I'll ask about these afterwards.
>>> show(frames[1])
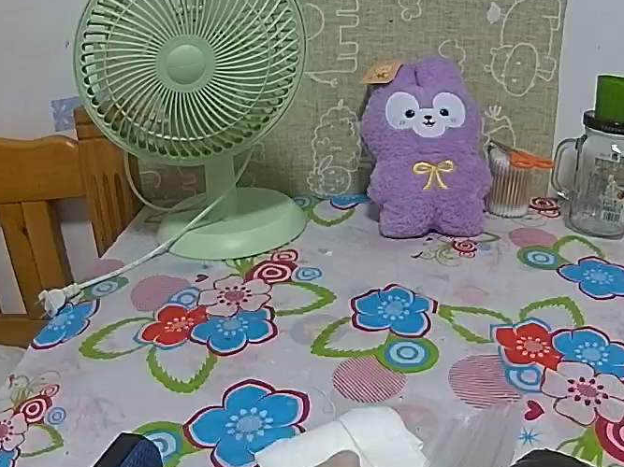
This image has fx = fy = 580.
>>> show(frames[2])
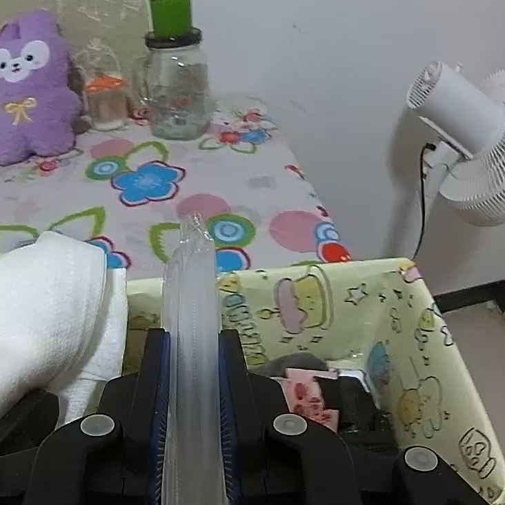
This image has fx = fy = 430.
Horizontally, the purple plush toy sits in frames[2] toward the left.
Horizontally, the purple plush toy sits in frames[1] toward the right.
